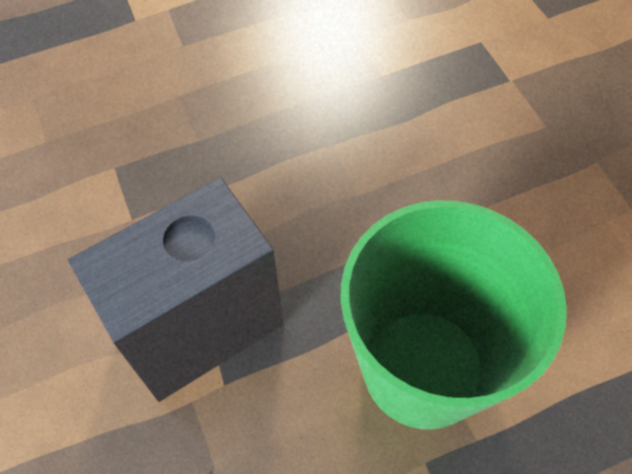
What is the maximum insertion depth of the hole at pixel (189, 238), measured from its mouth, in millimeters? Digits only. 4
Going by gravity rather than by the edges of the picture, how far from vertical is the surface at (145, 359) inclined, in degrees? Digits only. 0
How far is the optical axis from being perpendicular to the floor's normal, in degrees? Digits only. 61
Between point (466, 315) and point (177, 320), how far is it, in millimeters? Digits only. 135
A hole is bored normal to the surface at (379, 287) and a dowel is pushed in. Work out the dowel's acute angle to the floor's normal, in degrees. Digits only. 81
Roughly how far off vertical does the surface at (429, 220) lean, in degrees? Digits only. 9
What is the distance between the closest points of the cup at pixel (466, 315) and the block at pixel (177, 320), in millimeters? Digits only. 29
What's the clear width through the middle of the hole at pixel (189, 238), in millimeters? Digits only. 20
